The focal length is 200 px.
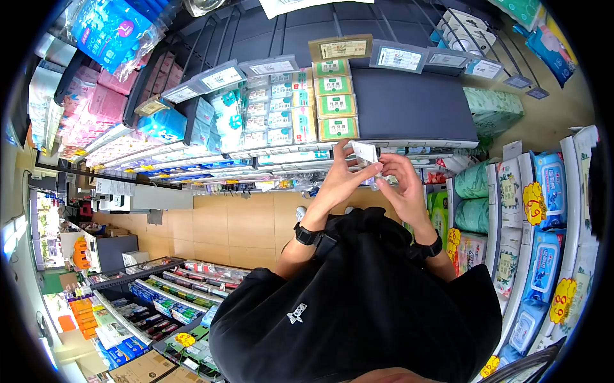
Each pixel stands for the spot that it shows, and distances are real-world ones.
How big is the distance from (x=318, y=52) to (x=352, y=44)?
0.046m

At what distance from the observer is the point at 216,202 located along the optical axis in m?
1.793

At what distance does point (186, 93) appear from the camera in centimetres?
27.3

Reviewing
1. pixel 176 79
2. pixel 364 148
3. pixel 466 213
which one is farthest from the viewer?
pixel 466 213

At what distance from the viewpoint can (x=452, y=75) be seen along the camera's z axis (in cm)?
49.8

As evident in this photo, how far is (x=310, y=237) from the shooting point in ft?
1.330

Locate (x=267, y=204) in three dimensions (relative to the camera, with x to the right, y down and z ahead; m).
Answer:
(-0.319, 0.119, 1.744)

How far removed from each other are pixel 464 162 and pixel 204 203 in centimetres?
218.1

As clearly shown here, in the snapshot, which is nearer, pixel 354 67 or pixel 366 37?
pixel 366 37

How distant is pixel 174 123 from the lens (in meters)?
0.415

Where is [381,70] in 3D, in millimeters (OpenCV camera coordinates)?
(267, -412, 548)

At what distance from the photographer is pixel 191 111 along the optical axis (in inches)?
18.83

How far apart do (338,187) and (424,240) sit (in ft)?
0.686

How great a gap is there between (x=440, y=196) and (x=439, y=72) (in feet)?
2.102

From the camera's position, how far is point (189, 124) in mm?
478

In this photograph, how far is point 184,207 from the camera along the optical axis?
1887 millimetres

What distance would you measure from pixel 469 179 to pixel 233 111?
924mm

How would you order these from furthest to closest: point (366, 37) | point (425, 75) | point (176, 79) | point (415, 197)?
point (425, 75)
point (176, 79)
point (415, 197)
point (366, 37)

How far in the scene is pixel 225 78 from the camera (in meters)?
0.250

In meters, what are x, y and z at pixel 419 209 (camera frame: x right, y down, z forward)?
(0.213, 0.034, 0.318)

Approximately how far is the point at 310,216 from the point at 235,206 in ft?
5.004

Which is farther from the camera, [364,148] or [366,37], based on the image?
[364,148]

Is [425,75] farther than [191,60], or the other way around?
[425,75]
